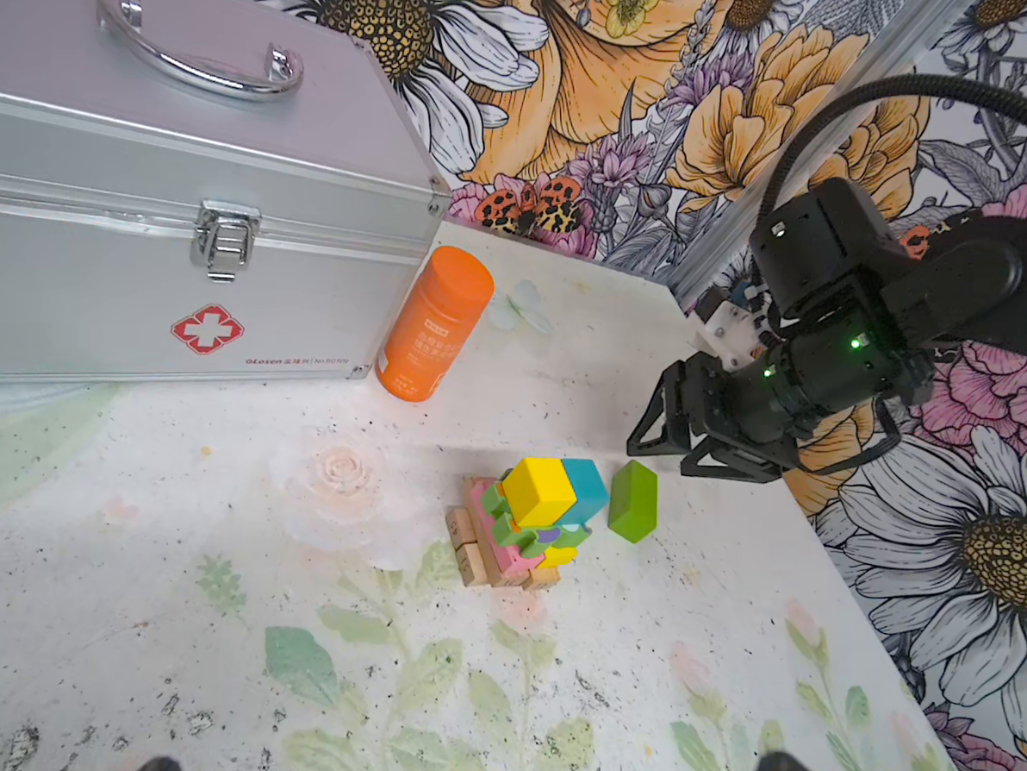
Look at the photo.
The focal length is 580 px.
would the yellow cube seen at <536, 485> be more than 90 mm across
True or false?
false

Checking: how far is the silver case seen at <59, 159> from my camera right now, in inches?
Around 9.7 in.

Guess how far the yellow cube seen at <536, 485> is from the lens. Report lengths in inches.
The yellow cube seen at <536, 485> sits about 13.9 in away.

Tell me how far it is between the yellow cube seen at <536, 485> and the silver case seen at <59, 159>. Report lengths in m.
It's about 0.273 m.

